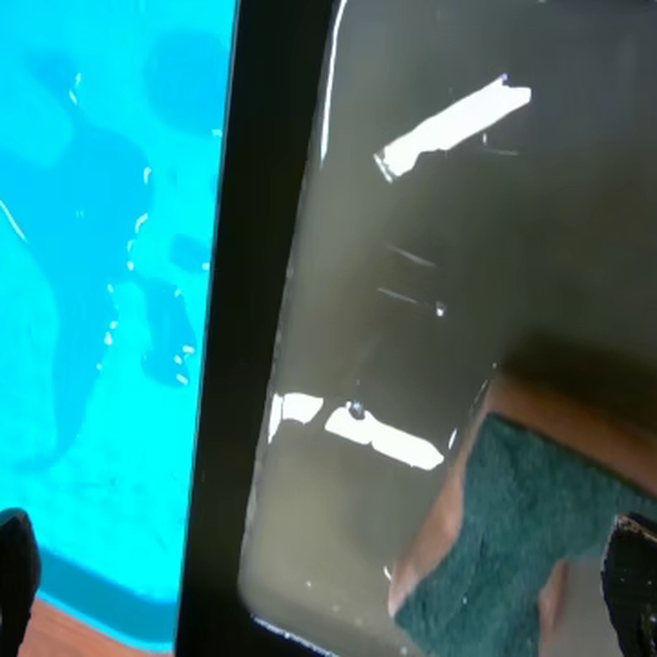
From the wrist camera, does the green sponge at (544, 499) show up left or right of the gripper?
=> right
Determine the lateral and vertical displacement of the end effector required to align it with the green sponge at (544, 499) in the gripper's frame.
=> right by 6.3 cm; down by 4.1 cm
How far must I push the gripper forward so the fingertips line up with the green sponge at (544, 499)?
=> 5.8 cm
